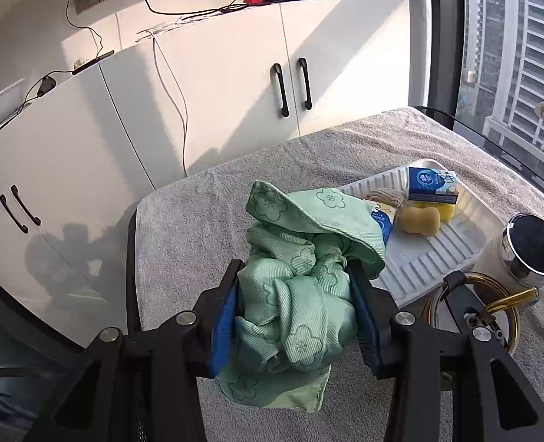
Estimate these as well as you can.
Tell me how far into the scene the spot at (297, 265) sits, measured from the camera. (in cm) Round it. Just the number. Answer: 10
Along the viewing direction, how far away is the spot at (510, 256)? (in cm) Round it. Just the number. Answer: 16
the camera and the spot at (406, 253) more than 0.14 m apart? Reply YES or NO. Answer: YES.
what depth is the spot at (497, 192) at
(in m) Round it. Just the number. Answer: 0.34
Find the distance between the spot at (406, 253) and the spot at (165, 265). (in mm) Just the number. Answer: 340
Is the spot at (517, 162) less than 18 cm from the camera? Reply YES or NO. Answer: NO.
